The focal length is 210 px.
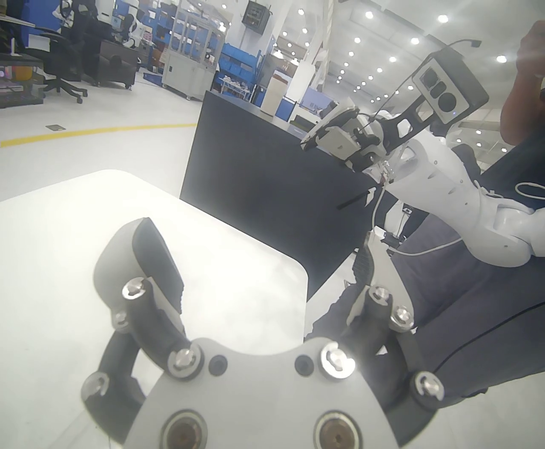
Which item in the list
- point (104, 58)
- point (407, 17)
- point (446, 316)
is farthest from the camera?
point (407, 17)

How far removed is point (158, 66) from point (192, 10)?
5.378ft

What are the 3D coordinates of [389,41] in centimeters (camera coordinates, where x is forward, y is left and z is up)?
(487.3, -322.8, 476.7)

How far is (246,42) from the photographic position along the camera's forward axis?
504.2cm

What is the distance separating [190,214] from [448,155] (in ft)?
1.839

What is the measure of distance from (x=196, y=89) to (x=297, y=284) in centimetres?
584.0

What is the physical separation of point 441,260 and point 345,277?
145.3 centimetres

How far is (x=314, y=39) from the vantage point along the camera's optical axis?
202.52 inches

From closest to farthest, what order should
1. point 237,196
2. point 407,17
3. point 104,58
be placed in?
point 237,196, point 104,58, point 407,17

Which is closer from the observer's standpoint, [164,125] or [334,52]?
[164,125]

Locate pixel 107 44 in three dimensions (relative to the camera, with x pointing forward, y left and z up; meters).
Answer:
(2.809, 2.393, 2.755)

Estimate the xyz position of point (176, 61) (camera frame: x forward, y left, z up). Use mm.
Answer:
(4586, 2096, 3852)

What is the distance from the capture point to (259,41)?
4991mm

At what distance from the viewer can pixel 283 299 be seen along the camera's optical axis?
43.0cm

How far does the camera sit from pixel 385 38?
4853 mm

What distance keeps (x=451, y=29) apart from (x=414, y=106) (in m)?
5.938

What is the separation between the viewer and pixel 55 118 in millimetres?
1959

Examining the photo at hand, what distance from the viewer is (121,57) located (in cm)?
313.4

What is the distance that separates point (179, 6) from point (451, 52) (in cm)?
652.0

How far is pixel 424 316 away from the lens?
54.3cm

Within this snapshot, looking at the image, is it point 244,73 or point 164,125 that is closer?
point 164,125

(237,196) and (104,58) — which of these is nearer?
(237,196)

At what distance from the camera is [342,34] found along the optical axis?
5180mm
